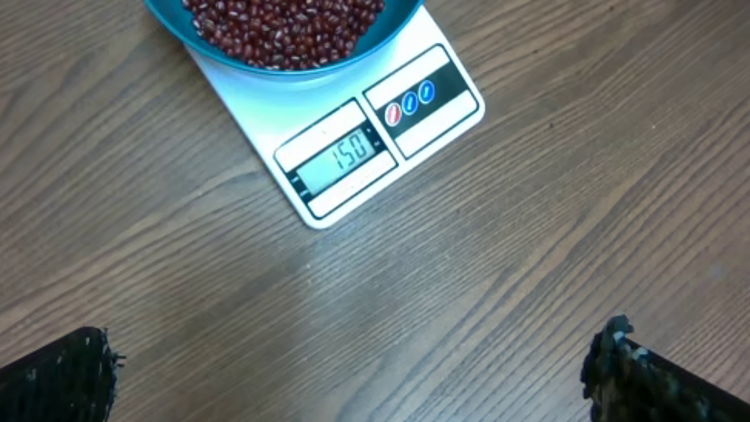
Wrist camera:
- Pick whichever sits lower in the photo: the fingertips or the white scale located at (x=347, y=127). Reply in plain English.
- The fingertips are lower in the photo.
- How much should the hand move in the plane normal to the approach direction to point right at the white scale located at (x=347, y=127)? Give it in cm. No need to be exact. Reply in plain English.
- To line the gripper up with the white scale located at (x=347, y=127) in its own frame, it should move 1 cm to the left and 4 cm down.
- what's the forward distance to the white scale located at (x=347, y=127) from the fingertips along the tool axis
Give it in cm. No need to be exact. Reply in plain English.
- Only counting the approach direction, the white scale is forward of the fingertip plane by 25 cm.
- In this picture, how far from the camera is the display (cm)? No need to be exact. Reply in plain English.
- From the viewpoint of this photo, the display is 33 cm away.
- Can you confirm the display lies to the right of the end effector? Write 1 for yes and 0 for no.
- 0
